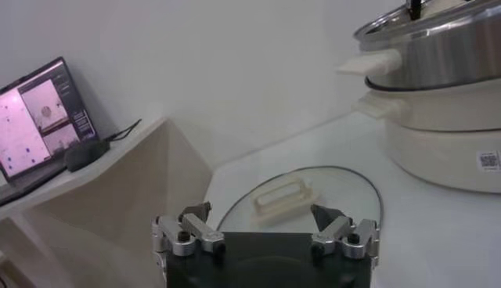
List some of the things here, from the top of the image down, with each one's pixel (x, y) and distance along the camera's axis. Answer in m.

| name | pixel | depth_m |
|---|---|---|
| white electric steamer pot | [431, 70] | 0.265 |
| laptop | [43, 113] | 0.723 |
| glass pot lid | [281, 203] | 0.411 |

